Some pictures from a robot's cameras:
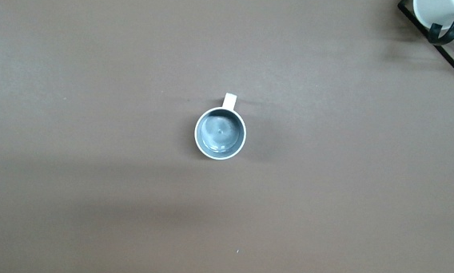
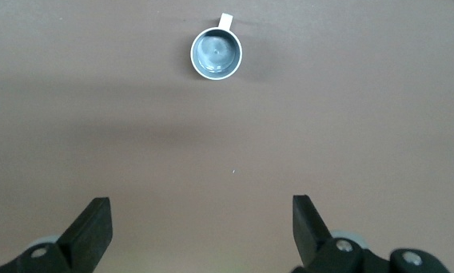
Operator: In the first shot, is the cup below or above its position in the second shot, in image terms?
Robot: below
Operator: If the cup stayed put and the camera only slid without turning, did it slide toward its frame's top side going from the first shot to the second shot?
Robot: no
